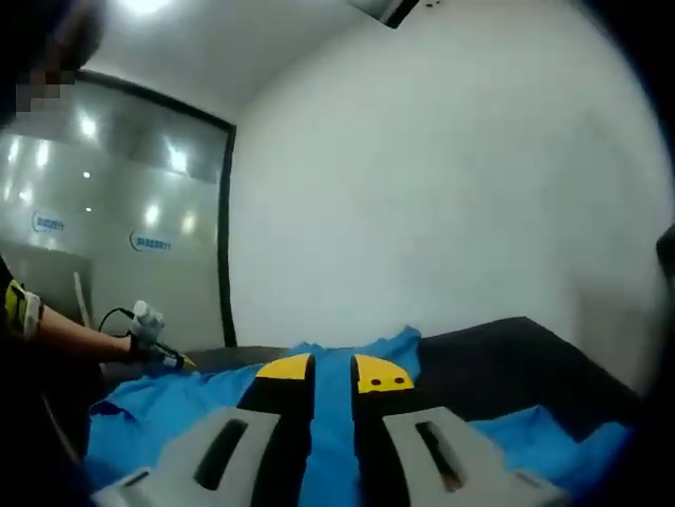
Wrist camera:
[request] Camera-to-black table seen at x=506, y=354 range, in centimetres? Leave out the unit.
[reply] 22.6
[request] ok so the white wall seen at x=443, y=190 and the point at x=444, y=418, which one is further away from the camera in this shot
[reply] white wall seen at x=443, y=190
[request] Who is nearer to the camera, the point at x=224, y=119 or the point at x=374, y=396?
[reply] point at x=374, y=396
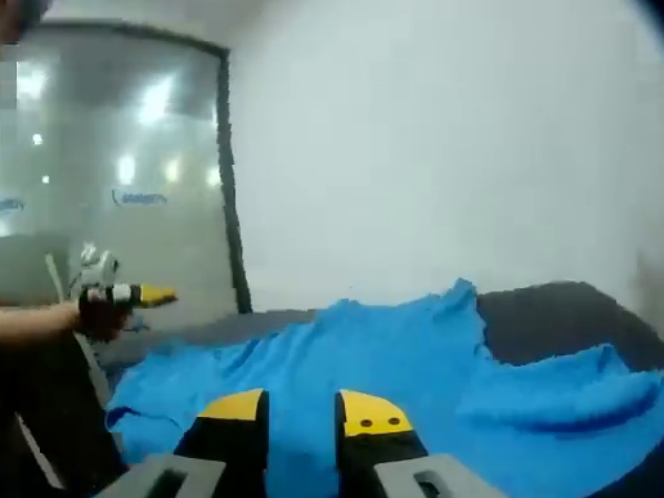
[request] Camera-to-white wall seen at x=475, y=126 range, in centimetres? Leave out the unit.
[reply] 57.8
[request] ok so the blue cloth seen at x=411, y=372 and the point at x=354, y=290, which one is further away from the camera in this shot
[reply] point at x=354, y=290
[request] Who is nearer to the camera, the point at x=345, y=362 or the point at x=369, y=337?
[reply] point at x=345, y=362
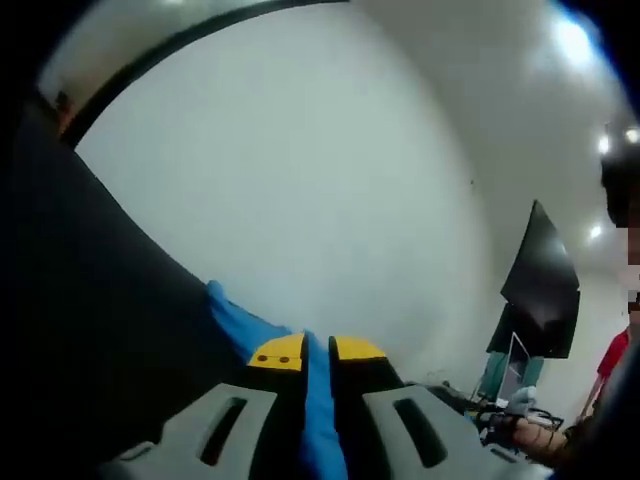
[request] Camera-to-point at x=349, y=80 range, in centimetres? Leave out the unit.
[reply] 69.3
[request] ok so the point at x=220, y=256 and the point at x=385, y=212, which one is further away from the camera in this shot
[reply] point at x=385, y=212
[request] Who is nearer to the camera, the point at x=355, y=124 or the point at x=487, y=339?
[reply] point at x=355, y=124
